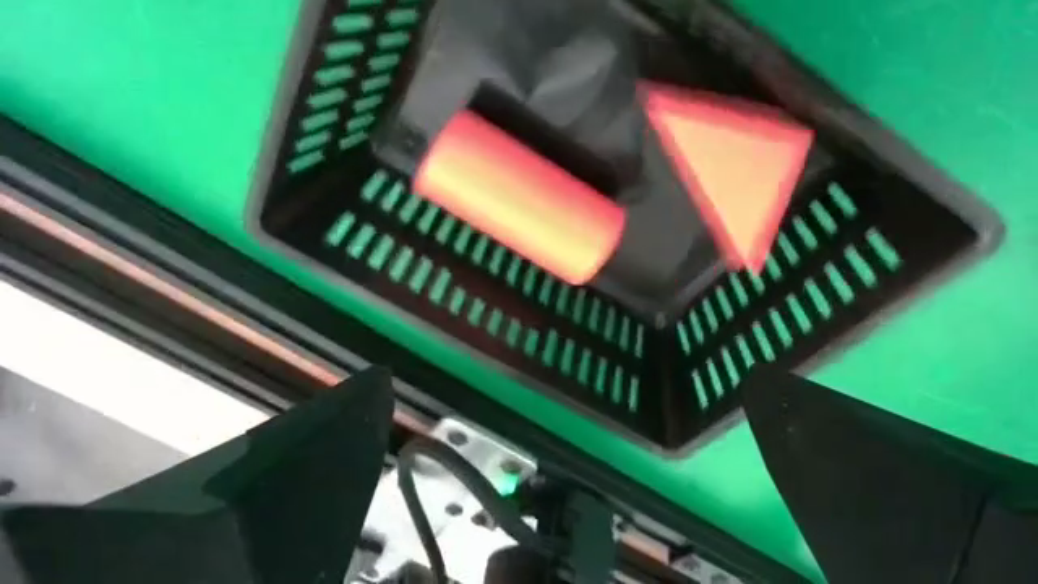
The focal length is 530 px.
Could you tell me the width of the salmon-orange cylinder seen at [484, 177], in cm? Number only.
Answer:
2.7
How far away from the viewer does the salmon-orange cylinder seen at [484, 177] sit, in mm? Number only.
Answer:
153
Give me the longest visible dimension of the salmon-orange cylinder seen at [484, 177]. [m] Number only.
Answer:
0.062
